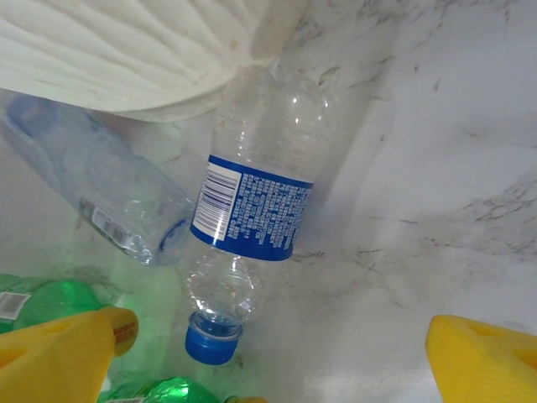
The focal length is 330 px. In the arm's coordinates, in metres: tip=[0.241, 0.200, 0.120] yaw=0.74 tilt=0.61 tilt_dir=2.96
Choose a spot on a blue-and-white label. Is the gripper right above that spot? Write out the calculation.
Blue-and-white label: pixel (250, 209)
Going straight down, the gripper lands at: (342, 274)
Gap right in the picture: about -0.032 m
Gap up in the picture: about 0.037 m
Picture right, in the arm's axes = (cos(yaw), sin(yaw)) = (cos(0.74), sin(0.74)) = (0.738, 0.674)
Picture up, in the arm's axes = (-sin(yaw), cos(yaw)) = (-0.674, 0.738)
Move = gap right * picture right + gap up * picture up = -0.032 * (0.738, 0.674) + 0.037 * (-0.674, 0.738) = (-0.049, 0.006) m
New position = tip + move = (0.241, 0.200) + (-0.049, 0.006) = (0.192, 0.206) m
Length of the move = sqrt((-0.049)^2 + 0.006^2) = 0.049 m
Lined up (within 0.02 m)? 0.049 >= 0.02, so no
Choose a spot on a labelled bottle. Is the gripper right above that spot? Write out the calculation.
Labelled bottle: pixel (271, 134)
Going straight down, the gripper lands at: (342, 274)
Gap right in the picture: about -0.023 m
Gap up in the picture: about 0.073 m
Picture right, in the arm's axes = (cos(yaw), sin(yaw)) = (cos(0.74), sin(0.74)) = (0.738, 0.674)
Picture up, in the arm's axes = (-sin(yaw), cos(yaw)) = (-0.674, 0.738)
Move = gap right * picture right + gap up * picture up = -0.023 * (0.738, 0.674) + 0.073 * (-0.674, 0.738) = (-0.066, 0.038) m
New position = tip + move = (0.241, 0.200) + (-0.066, 0.038) = (0.175, 0.238) m
Length of the move = sqrt((-0.066)^2 + 0.038^2) = 0.076 m
Lined up (within 0.02 m)? 0.076 >= 0.02, so no
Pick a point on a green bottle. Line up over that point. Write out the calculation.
Green bottle: pixel (32, 301)
Going straight down, the gripper lands at: (342, 274)
Gap right in the picture: about -0.194 m
Gap up in the picture: about -0.023 m
Picture right, in the arm's axes = (cos(yaw), sin(yaw)) = (cos(0.74), sin(0.74)) = (0.738, 0.674)
Picture up, in the arm's axes = (-sin(yaw), cos(yaw)) = (-0.674, 0.738)
Move = gap right * picture right + gap up * picture up = -0.194 * (0.738, 0.674) + (-0.023) * (-0.674, 0.738) = (-0.128, -0.148) m
New position = tip + move = (0.241, 0.200) + (-0.128, -0.148) = (0.113, 0.052) m
Length of the move = sqrt((-0.128)^2 + (-0.148)^2) = 0.196 m
Lined up before moving (within 0.02 m)? 0.196 >= 0.02, so no
